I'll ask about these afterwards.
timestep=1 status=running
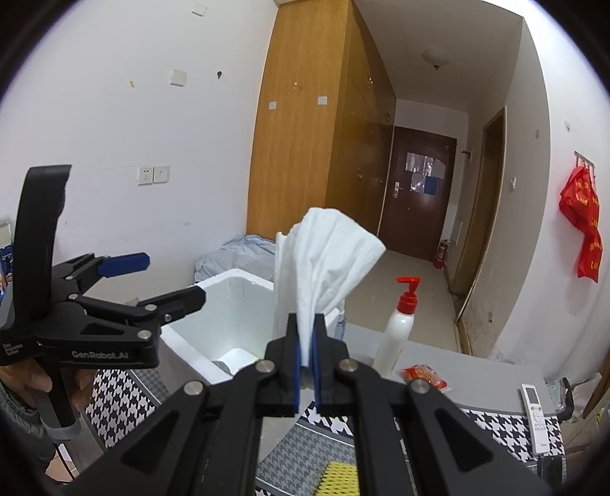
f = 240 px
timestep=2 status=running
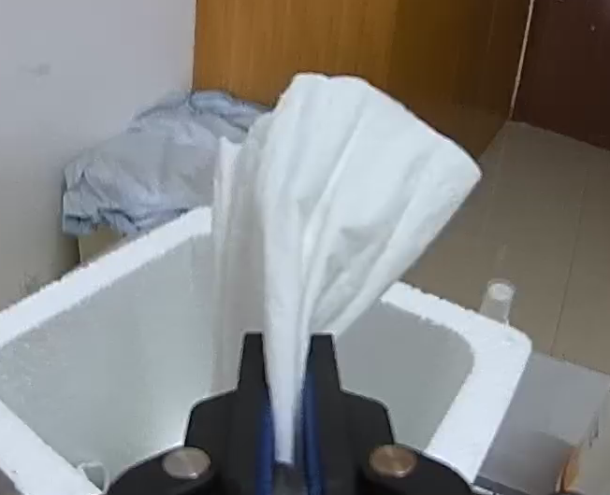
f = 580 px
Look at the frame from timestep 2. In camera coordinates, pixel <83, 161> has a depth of 1261 mm.
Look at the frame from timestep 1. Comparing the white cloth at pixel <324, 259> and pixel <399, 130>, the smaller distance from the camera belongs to the white cloth at pixel <324, 259>.
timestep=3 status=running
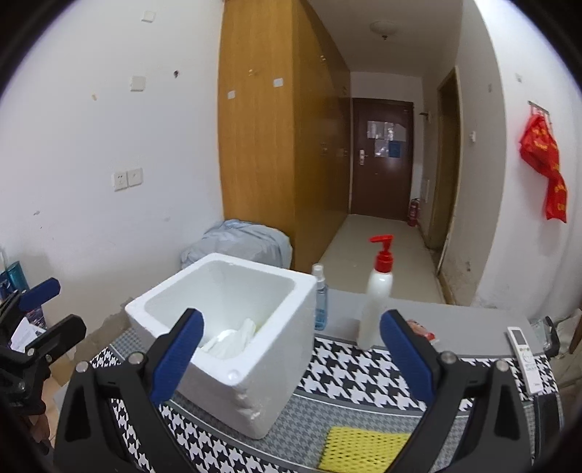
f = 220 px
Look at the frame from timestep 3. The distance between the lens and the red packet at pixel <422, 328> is 346 mm.
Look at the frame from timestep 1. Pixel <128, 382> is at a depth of 261 mm.
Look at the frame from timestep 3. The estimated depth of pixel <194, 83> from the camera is 1055 mm.
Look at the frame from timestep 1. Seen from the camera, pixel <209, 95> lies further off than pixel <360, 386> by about 929 mm.
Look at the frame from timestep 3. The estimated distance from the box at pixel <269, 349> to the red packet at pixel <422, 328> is 322 mm.
